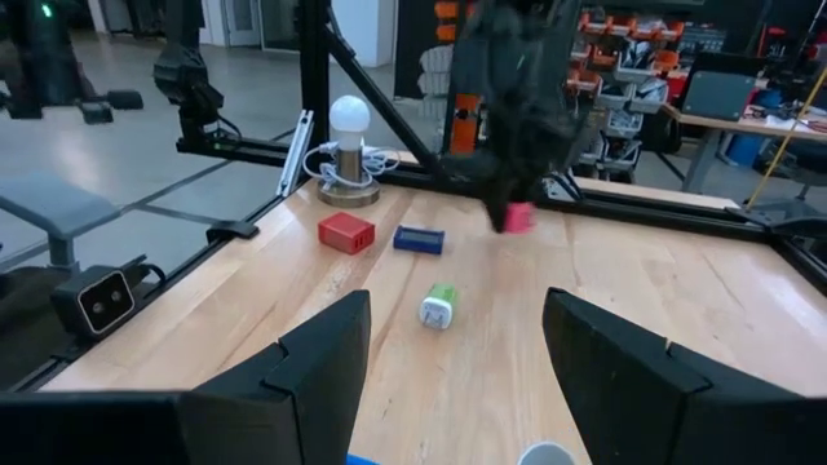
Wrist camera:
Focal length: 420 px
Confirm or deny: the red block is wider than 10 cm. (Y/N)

N.

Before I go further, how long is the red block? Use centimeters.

That's around 6.8 cm.

